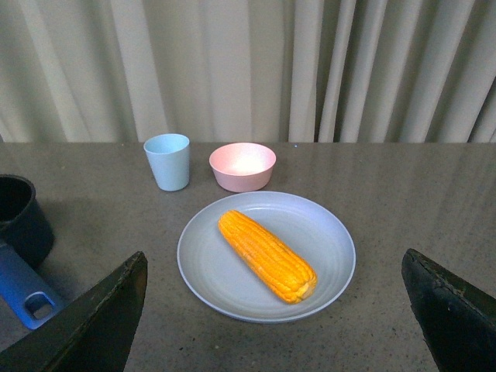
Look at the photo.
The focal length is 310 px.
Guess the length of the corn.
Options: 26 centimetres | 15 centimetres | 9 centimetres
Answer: 15 centimetres
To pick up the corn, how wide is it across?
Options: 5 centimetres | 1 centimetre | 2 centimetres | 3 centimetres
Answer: 5 centimetres
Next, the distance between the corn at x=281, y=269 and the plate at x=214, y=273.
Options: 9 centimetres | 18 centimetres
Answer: 9 centimetres
